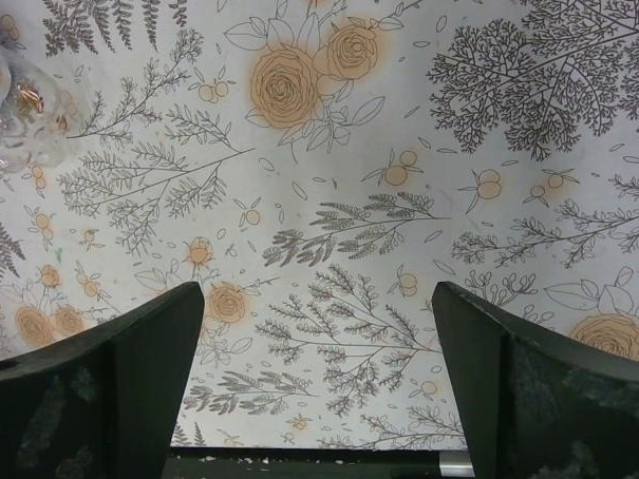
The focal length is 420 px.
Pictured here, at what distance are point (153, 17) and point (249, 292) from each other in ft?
0.567

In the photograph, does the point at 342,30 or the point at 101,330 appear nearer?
the point at 101,330

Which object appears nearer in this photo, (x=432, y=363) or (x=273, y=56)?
(x=273, y=56)

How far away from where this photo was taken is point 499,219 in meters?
0.211

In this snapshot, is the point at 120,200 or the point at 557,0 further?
the point at 120,200

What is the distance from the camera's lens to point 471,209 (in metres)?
0.214

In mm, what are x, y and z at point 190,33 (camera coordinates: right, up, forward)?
(-73, 117, 232)

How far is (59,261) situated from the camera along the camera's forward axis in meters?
0.309

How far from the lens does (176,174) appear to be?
0.852ft

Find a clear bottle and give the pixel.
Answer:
(14, 111)

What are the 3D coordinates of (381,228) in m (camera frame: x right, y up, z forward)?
(0.035, 0.006, 0.231)

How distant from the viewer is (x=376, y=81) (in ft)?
0.692

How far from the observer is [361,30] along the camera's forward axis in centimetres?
20.6

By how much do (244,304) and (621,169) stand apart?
0.219 m

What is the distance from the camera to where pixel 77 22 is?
25.1 centimetres

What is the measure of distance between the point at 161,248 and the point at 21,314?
0.162m

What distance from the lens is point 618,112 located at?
18.5cm

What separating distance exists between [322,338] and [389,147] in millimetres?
124
